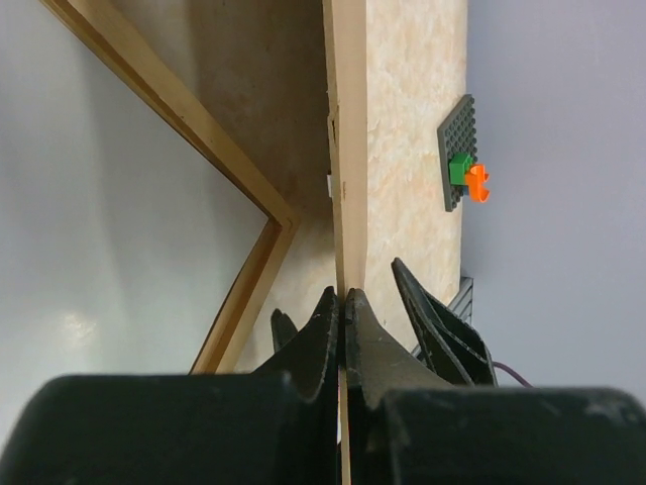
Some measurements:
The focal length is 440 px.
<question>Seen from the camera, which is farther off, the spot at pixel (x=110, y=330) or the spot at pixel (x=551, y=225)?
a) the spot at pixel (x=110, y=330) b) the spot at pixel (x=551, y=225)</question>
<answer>b</answer>
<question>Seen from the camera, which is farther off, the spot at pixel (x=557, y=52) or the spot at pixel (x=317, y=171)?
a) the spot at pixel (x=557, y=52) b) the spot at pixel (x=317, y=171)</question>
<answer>a</answer>
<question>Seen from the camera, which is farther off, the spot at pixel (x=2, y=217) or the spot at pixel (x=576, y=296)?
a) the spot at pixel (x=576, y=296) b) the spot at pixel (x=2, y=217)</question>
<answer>a</answer>
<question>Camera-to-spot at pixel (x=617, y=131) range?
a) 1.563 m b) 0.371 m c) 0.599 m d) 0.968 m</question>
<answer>c</answer>
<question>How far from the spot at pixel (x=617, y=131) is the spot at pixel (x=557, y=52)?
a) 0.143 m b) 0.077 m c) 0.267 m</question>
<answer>a</answer>
